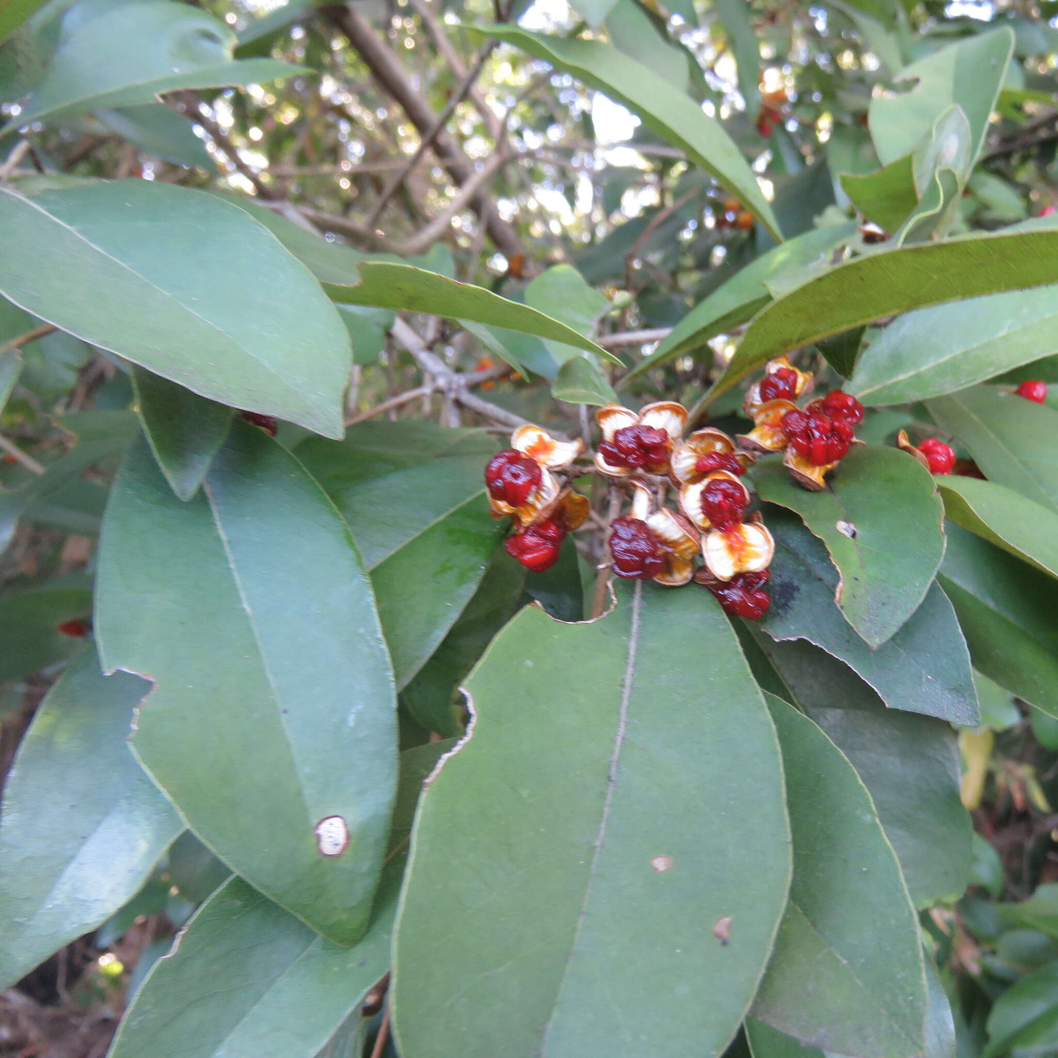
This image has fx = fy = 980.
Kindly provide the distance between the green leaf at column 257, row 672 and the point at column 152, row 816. 3.0 cm
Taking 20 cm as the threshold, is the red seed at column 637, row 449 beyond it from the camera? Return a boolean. false
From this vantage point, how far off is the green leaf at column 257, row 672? 14.9 cm
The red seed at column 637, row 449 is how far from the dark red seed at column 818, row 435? 3.1 cm
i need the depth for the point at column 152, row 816 15.4 cm
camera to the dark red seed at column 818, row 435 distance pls 17.0 cm
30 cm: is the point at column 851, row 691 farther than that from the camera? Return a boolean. false
